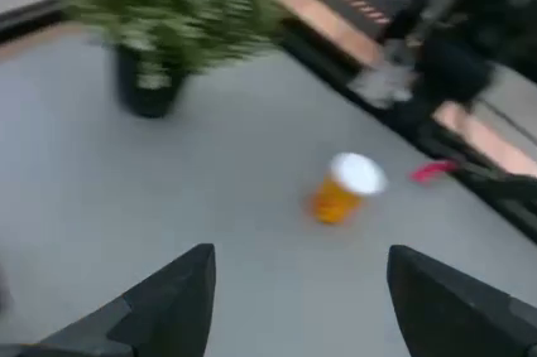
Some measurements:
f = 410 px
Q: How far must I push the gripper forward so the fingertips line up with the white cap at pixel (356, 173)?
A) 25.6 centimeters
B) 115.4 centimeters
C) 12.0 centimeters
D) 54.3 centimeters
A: A) 25.6 centimeters
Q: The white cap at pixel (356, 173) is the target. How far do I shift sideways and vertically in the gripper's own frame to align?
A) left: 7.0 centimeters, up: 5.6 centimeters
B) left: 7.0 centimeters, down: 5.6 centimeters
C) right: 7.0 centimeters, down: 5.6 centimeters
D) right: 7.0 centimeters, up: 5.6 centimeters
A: C) right: 7.0 centimeters, down: 5.6 centimeters
